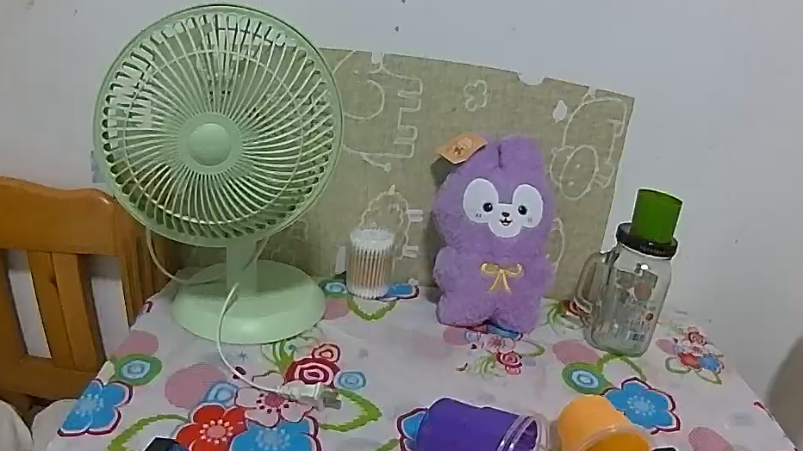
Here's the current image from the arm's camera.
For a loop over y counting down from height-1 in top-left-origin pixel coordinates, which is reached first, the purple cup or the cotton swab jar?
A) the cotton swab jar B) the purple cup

B

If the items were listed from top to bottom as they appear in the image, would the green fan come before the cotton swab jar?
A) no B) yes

B

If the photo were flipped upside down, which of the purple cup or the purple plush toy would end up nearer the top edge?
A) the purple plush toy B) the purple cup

B

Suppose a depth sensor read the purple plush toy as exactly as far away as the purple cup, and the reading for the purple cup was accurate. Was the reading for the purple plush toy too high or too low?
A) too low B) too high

A

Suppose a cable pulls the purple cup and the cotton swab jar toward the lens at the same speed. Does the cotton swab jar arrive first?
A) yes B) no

B

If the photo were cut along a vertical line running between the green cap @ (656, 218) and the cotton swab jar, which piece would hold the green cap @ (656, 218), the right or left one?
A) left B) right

B

